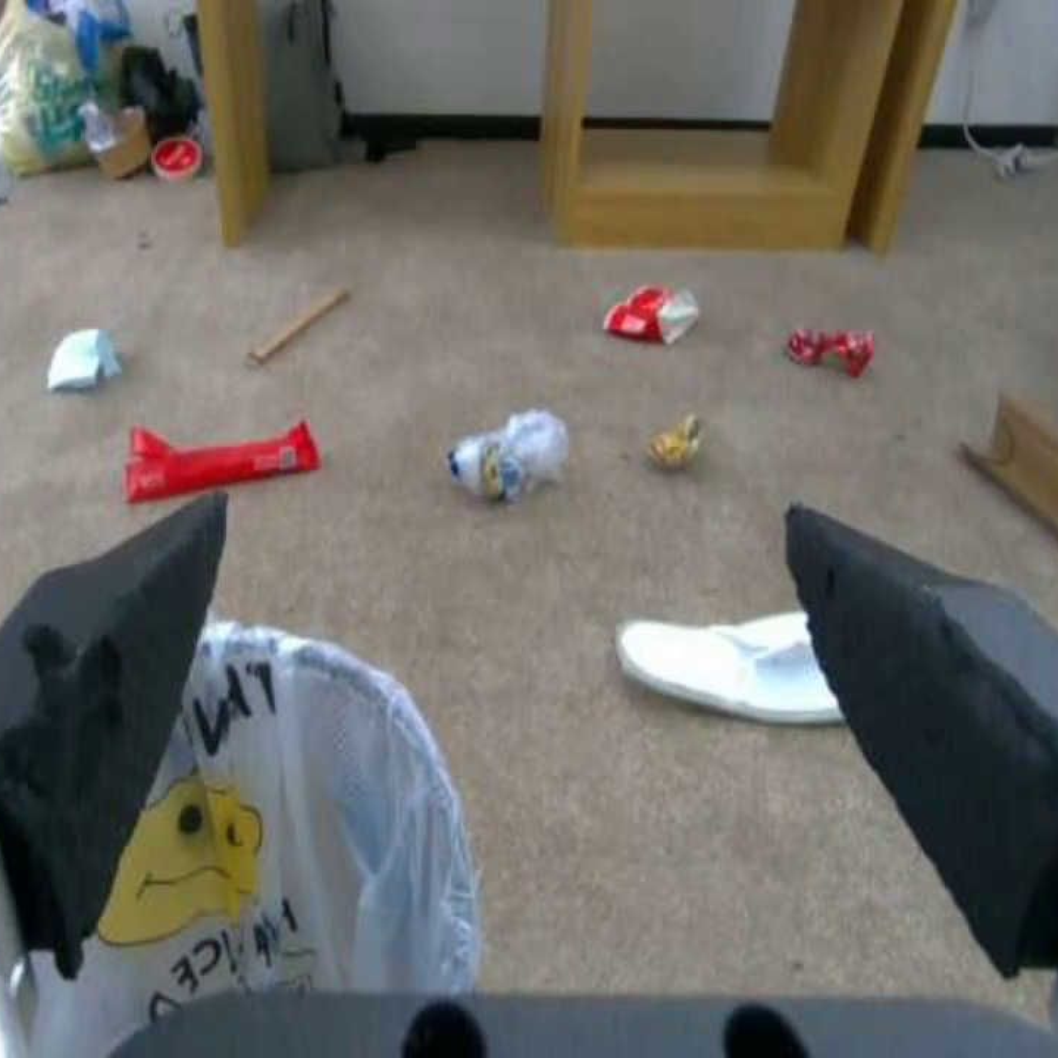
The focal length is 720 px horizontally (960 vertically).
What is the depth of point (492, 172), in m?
1.74
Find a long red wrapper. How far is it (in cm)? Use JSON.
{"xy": [165, 472], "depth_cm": 86.9}
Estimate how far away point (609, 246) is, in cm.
142.9
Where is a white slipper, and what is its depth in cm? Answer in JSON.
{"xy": [753, 670], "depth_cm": 67.7}
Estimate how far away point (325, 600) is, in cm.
76.4
